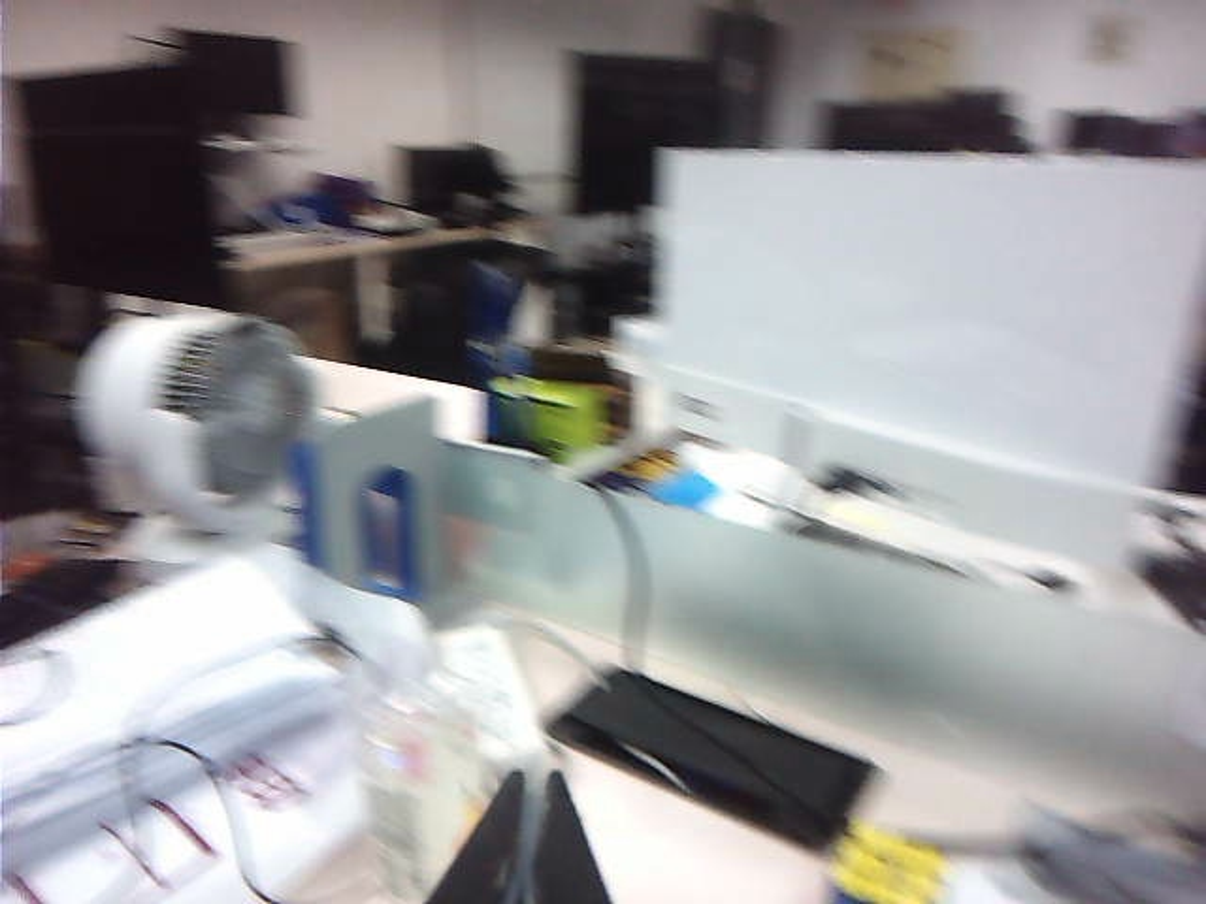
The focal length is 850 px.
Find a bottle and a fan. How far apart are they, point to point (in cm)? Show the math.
Bottle: pixel (421, 767), depth ≈ 42.9 cm
Fan: pixel (195, 403), depth ≈ 87.5 cm
Offset in the image plane ≈ 38.8 cm
Depth offset = 87.5 - 42.9 = 44.6 cm
Straight-line distance = √(offset in the image plane² + depth offset²) = √(38.8² + 44.6²) = 59.1 cm
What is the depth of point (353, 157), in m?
4.15
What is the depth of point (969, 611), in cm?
63.3
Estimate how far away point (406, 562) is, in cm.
90.9
